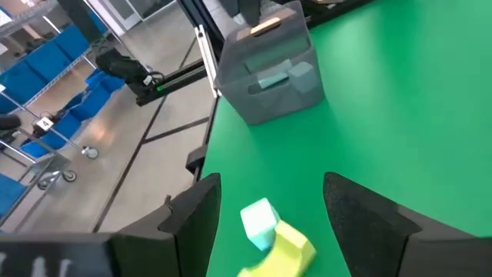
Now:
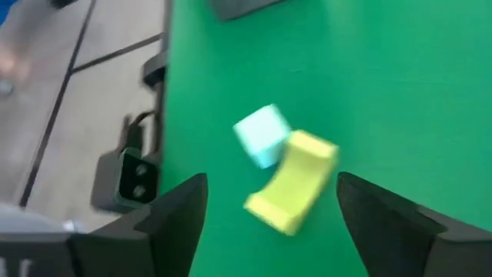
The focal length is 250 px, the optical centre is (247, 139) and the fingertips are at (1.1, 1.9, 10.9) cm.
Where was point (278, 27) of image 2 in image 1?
[288, 133]
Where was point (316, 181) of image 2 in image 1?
[296, 269]
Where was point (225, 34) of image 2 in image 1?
[249, 135]
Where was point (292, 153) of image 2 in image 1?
[278, 240]
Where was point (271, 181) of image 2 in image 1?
[262, 261]
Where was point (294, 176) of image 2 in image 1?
[279, 261]
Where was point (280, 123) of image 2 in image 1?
[273, 213]
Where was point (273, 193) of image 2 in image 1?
[261, 273]
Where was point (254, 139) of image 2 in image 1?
[251, 223]
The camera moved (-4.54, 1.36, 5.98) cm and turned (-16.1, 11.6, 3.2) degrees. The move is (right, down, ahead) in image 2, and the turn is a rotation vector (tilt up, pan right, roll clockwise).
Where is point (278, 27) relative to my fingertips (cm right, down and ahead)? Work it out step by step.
Same point in image 1: (288, 133)
Lens distortion: small
Without the rotation = (288, 133) rotated by (16.1, -11.6, -3.2) degrees = (235, 60)
Disparity in x = 235 - 278 = -43 px
Pixels from centre = 235 - 247 = -12 px
Depth = (focal length · move right - pixels from centre · move ahead) / disparity = (250 · (-4.54) - (-12) · 5.98) / (-43) = (-1135 - (-71.76)) / (-43) = -1063.24 / (-43) = 24.7 cm
Right of the camera ≈ 3.2 cm
Down from the camera ≈ -11.2 cm
Offset = (right, down, depth) - fingertips = (3.2, -11.2, 24.7) - (1.1, 1.9, 10.9) = (2.1, -13.1, 13.8) cm
Between the fingers? no
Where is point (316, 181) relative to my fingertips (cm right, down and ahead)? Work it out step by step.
Same point in image 1: (296, 269)
Lens distortion: small
Without the rotation = (296, 269) rotated by (16.1, -11.6, -3.2) degrees = (247, 186)
Disparity in x = 247 - 316 = -69 px
Pixels from centre = 247 - 247 = 0 px
Depth = (focal length · move right - pixels from centre · move ahead) / disparity = (250 · (-4.54) - 0 · 5.98) / (-69) = (-1135 - 0) / (-69) = -1135 / (-69) = 16.4 cm
Right of the camera = (x - centre x) · depth / focal length = (316 - 247) · 16.4 / 250 = 4.5 cm
Down from the camera = (y - centre y) · depth / focal length = (181 - 139) · 16.4 / 250 = 2.8 cm
Offset = (right, down, depth) - fingertips = (4.5, 2.8, 16.4) - (1.1, 1.9, 10.9) = (3.4, 0.9, 5.5) cm
Between the fingers? no
